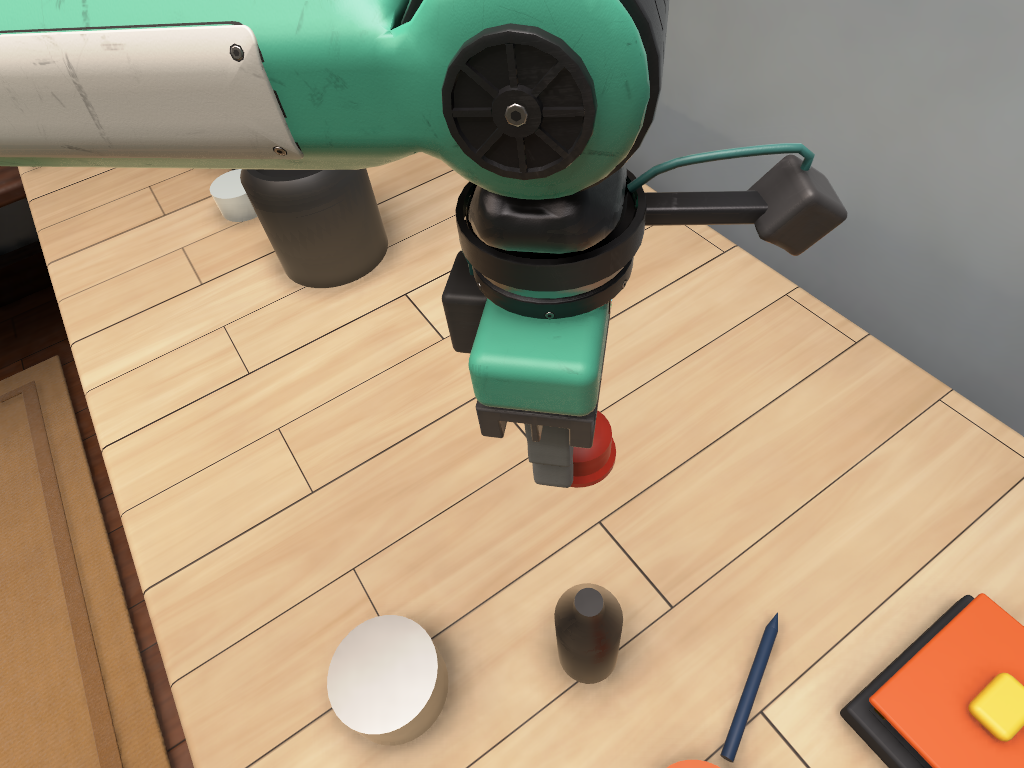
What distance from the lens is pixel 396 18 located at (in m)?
0.17

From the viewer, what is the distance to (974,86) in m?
0.75

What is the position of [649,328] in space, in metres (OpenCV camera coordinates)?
(0.196, -0.079, 0.901)

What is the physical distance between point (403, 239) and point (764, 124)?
622 millimetres

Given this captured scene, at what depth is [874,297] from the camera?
1015 millimetres

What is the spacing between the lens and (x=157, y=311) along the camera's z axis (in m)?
1.01

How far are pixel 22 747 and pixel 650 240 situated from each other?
5.332ft

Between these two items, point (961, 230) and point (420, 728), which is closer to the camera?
point (420, 728)

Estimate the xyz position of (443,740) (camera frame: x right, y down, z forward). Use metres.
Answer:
(-0.065, 0.340, 0.603)

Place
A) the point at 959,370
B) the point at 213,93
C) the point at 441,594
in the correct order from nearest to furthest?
the point at 213,93 → the point at 441,594 → the point at 959,370

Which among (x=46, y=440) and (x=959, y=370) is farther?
(x=46, y=440)

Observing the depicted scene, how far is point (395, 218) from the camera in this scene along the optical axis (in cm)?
111.1

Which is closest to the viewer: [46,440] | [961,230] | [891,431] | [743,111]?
[891,431]

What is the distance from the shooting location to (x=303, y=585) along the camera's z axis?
71.0 cm

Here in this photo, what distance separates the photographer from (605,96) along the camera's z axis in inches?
6.22

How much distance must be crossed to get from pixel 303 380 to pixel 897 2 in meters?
0.91

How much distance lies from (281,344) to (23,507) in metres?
1.28

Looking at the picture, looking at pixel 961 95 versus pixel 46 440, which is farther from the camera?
pixel 46 440

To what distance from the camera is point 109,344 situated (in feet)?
3.21

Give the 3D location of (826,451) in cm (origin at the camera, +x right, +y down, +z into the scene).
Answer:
(37.6, 8.1, 75.6)

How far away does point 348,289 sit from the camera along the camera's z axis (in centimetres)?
100.8

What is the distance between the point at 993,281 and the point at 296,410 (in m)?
0.95

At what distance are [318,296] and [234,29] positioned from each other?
0.87 metres
